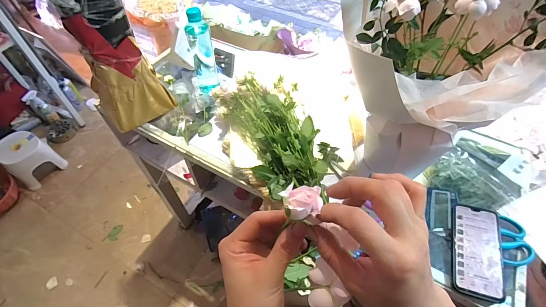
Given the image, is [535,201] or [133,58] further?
[535,201]

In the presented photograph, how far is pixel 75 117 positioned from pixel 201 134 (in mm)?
1526

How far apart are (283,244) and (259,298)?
4.7cm

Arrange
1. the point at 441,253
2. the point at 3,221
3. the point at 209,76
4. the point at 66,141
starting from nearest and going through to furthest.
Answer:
the point at 441,253
the point at 209,76
the point at 3,221
the point at 66,141

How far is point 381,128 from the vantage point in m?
0.51

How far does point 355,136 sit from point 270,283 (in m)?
0.47

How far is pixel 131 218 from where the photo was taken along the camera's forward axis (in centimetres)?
139.4

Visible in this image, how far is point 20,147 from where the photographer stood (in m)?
1.43

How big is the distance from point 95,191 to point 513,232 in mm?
1732

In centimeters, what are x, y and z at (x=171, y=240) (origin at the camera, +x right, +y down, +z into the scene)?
(-48.2, 41.1, 133.0)

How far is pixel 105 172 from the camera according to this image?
5.353 feet

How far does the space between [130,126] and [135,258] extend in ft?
2.81

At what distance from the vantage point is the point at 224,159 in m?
0.64

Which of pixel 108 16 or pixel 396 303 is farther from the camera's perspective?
pixel 108 16

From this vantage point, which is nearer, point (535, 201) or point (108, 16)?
point (108, 16)

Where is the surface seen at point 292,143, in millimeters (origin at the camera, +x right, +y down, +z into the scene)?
(40, -19, 569)

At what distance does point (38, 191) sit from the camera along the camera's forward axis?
1.49 metres

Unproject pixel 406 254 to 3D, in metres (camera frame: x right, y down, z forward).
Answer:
(0.087, 0.066, 0.184)

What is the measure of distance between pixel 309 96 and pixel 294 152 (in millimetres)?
264

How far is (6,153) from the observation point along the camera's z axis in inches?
55.26

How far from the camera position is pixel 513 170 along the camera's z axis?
62.4 cm

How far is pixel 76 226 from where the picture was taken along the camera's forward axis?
4.463ft

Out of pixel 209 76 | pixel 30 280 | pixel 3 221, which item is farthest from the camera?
pixel 3 221
